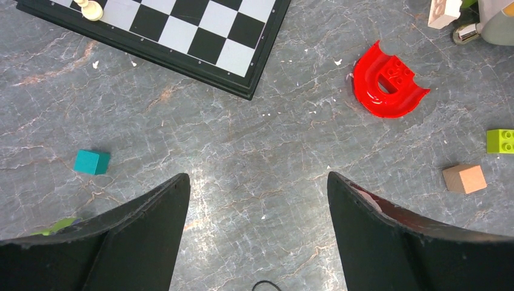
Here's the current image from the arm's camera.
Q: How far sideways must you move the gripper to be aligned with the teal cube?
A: Left: 19.2 centimeters.
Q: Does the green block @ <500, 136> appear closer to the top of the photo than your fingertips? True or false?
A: True.
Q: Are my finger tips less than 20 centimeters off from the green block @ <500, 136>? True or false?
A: False.
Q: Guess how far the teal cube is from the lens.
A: About 29.9 centimeters.
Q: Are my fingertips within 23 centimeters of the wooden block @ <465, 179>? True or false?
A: False.
